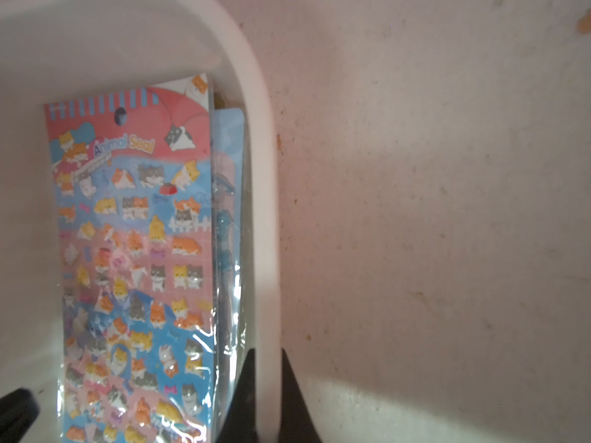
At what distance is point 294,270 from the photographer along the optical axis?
121 mm

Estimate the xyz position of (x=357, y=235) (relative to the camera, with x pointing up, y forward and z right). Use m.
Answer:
(-0.006, 0.114, 0.026)

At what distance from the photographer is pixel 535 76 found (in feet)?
0.324

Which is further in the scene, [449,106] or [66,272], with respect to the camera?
[66,272]

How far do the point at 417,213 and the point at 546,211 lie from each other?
1.54 inches

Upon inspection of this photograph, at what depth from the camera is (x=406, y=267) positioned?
110mm

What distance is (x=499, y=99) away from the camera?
0.101 metres

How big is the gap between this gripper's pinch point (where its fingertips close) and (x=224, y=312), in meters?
0.033

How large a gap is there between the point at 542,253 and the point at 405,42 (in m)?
0.090

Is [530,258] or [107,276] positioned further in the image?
[107,276]

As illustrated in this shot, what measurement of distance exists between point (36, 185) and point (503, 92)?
22.7cm

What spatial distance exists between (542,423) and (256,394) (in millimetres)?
106

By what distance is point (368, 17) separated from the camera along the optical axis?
11.1 centimetres

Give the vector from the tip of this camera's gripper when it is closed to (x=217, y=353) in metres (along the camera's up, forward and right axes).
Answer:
(-0.009, 0.021, -0.027)

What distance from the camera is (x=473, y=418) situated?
4.14 inches

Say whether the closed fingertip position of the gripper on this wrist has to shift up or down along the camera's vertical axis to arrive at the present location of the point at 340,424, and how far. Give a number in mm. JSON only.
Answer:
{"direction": "down", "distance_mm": 37}

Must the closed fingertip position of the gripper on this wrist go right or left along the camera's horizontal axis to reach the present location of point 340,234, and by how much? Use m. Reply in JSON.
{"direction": "right", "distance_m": 0.031}

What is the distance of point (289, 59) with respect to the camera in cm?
11.9

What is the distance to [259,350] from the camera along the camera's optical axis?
6.7 cm

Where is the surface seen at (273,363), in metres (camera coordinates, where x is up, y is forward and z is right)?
(-0.036, 0.066, -0.006)

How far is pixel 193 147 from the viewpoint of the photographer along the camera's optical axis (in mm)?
106

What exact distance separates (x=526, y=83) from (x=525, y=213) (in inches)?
1.69

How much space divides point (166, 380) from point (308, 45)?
16.8 centimetres

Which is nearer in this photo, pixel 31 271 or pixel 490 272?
pixel 490 272

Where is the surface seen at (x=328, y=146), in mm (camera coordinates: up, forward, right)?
(32, 115, 14)
